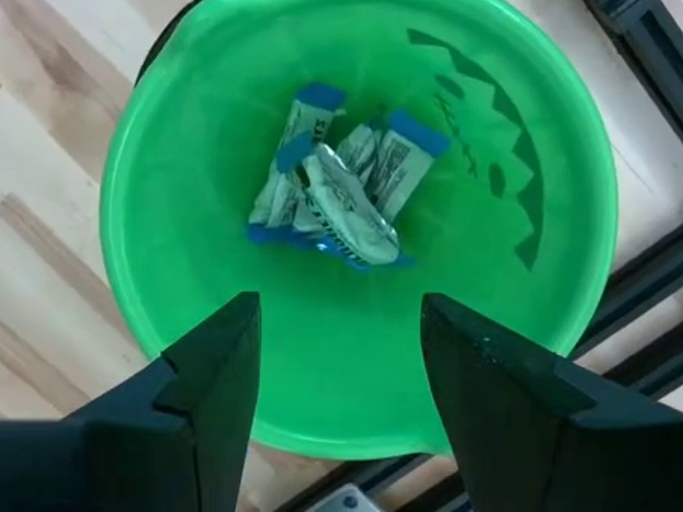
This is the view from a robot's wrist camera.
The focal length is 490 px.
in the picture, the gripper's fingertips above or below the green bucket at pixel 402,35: below
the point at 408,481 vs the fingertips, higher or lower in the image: lower
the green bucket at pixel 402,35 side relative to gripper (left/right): right
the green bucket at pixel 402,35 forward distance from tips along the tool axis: 4 inches
